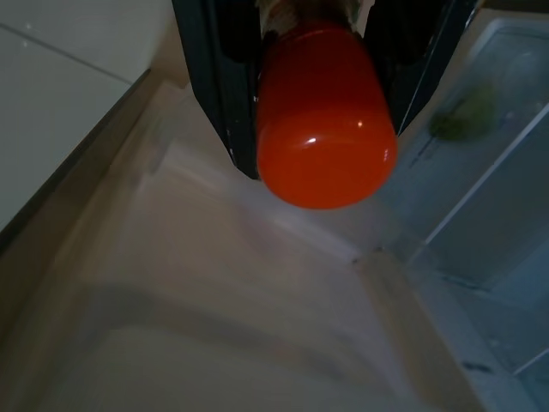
Tell me the distance from the viewpoint to the point at x=244, y=122.
A. 7.5 cm B. 3.9 cm
A. 7.5 cm
Could you work out the distance between the point at x=314, y=140 and the orange cap at x=326, y=137?
0.2 cm
Depth reading at the orange cap at x=326, y=137?
A. 3.5 cm B. 6.0 cm C. 1.2 cm D. 2.0 cm
B. 6.0 cm
What depth does the camera see the point at x=321, y=205 at?
A. 34.8 cm B. 16.0 cm C. 7.4 cm
C. 7.4 cm
Estimate the camera's range to the point at x=328, y=73.
A. 13.3 cm B. 3.0 cm C. 6.3 cm
C. 6.3 cm
Find the distance between the point at x=313, y=108 and the camera.
A. 53.9 cm B. 12.5 cm C. 6.0 cm D. 25.9 cm
C. 6.0 cm
the depth at the point at x=383, y=130?
A. 8.9 cm B. 3.0 cm C. 6.2 cm D. 4.3 cm
C. 6.2 cm
